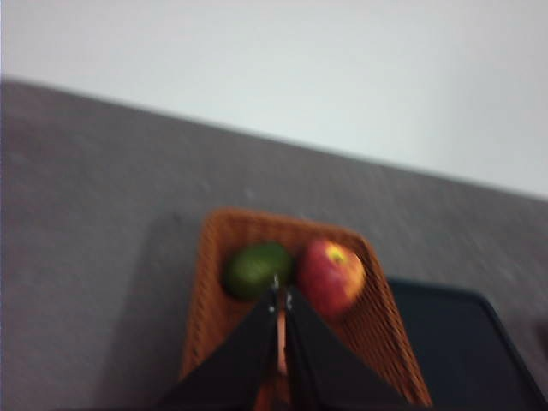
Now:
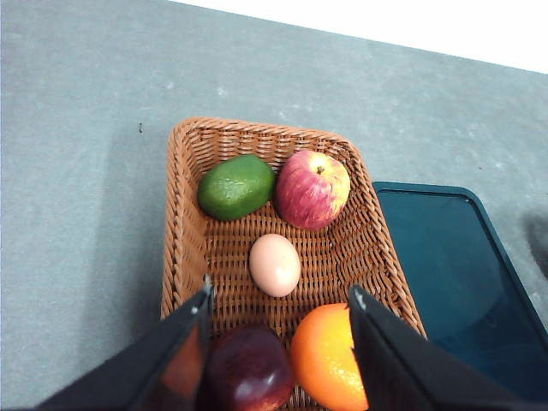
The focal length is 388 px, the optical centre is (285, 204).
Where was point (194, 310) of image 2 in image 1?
on the gripper
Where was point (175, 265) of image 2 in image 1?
[199, 332]
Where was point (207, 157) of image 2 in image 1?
[235, 243]
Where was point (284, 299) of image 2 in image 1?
hidden
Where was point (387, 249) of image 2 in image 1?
[401, 338]
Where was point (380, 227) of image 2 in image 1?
[394, 317]
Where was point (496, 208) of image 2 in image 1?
[507, 313]
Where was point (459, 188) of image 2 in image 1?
[470, 291]
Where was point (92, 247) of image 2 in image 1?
[119, 318]
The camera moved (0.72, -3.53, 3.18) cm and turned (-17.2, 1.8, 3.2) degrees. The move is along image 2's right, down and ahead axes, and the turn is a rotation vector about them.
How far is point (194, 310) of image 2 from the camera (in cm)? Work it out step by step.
Match in image 1: it moves with the camera, so can't triangulate
Depth by eye ≈ 10.7 cm
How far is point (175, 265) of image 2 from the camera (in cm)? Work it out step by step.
Match in image 1: (199, 332)
Lens distortion: small
Corrected for the turn = (199, 332) rotated by (17.2, -1.8, -3.2) degrees = (195, 216)
Parallax in y = 216 - 265 = -49 px
Pixels from centre = 216 - 204 = 12 px
Depth = (focal length · move down - pixels from centre · move ahead) / parallax = (388 · (-3.53) - 12 · 3.18) / (-49) = (-1369.64 - 38.16) / (-49) = -1407.8 / (-49) = 28.7 cm
